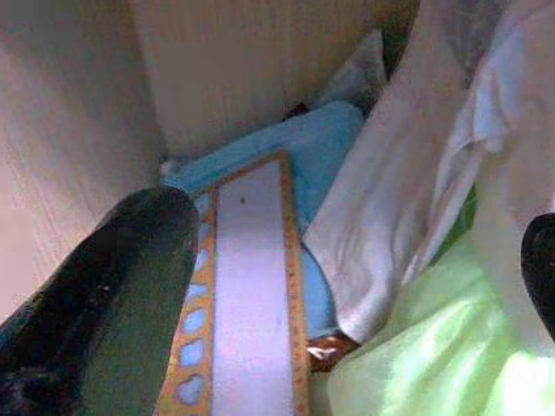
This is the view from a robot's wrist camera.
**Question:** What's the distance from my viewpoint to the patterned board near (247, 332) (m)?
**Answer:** About 0.472 m

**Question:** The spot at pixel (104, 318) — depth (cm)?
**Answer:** About 6.6 cm

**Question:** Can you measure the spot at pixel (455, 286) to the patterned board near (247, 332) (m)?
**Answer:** About 0.207 m

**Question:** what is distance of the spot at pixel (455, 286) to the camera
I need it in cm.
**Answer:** About 32.9 cm

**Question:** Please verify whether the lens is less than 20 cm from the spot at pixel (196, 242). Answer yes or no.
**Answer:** Yes

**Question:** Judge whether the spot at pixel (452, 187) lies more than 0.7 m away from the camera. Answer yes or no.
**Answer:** No

